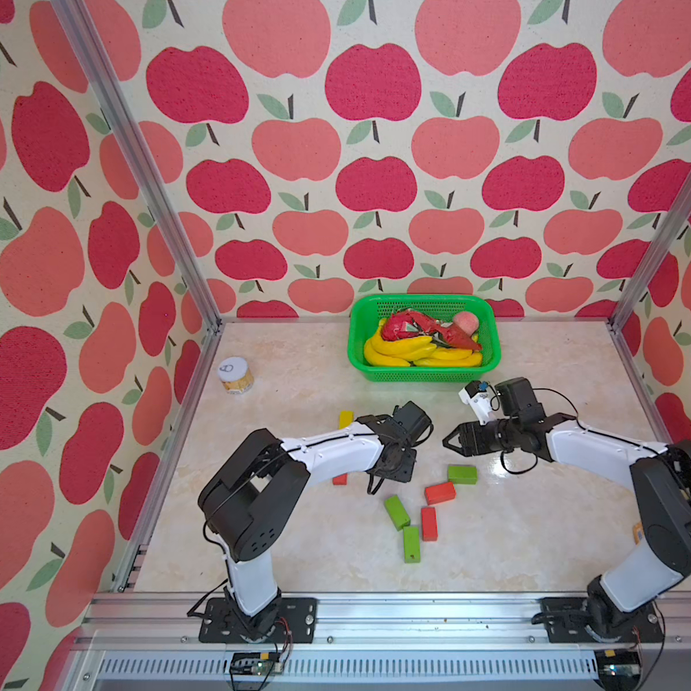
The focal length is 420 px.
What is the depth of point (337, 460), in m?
0.569
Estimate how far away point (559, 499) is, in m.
0.901
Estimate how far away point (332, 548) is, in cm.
83.9
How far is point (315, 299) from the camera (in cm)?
122.4
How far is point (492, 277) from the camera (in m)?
1.177
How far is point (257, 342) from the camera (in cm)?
118.9
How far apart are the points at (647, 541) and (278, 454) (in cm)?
46.1
